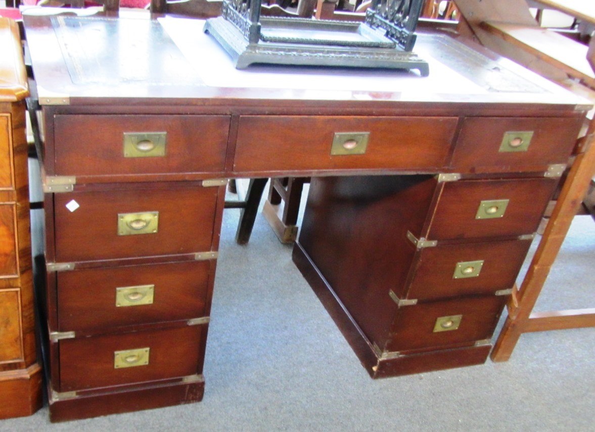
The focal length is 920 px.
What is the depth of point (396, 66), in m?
2.262
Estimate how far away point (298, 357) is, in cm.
261.7
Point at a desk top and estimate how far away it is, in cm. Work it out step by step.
Location: (216, 80)
Opposite edges: (33, 54), (587, 104)
Apparent size = sqrt((587 - 33)**2 + (104 - 54)**2) = 556 px
True size ~ 128.6 cm
Depth = focal length * true size / apparent size = 920 * 128.6 / 556 = 212.8 cm
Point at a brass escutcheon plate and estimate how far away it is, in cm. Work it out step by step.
Location: (144, 144)
Opposite edges: (124, 145), (165, 142)
Apparent size = sqrt((165 - 124)**2 + (145 - 142)**2) = 41 px
True size ~ 8.8 cm
Depth = focal length * true size / apparent size = 920 * 8.8 / 41 = 197.5 cm
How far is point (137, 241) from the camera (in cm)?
207.2
